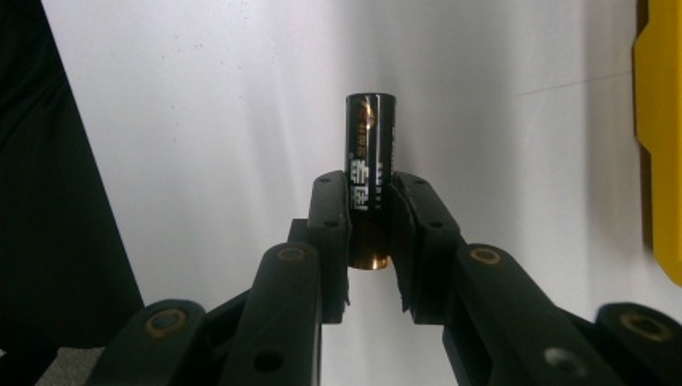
[request] What is the depth value of the surface at x=385, y=221? (Unit: cm) Answer in a sentence.
[reply] From where the picture was taken, the surface at x=385, y=221 is about 10.0 centimetres away.
[request] Checking: how far is the surface at x=431, y=222 from my camera right now? (Unit: cm) Answer in a sentence.
[reply] The z-distance from the camera to the surface at x=431, y=222 is 7.8 centimetres.
[request] Which has the lower depth value, the surface at x=354, y=332 or the surface at x=37, y=307? Answer in a sentence.
[reply] Of the surface at x=354, y=332 and the surface at x=37, y=307, the one in front from the camera's view is the surface at x=354, y=332.
[request] The surface at x=81, y=222 or the surface at x=169, y=100, farther from camera? Answer in a sentence.
[reply] Comparing the surface at x=81, y=222 with the surface at x=169, y=100, the object at greater depth is the surface at x=81, y=222.
[request] How far is the surface at x=164, y=290 from the surface at x=37, y=307? (Unit: cm) Answer in a sentence.
[reply] distance from the surface at x=164, y=290 to the surface at x=37, y=307 is roughly 17.2 centimetres
[request] What's the spatial distance between the surface at x=169, y=100 and the surface at x=354, y=332? (Unit: cm) Answer in a sentence.
[reply] A straight line from the surface at x=169, y=100 to the surface at x=354, y=332 would be 15.3 centimetres long.
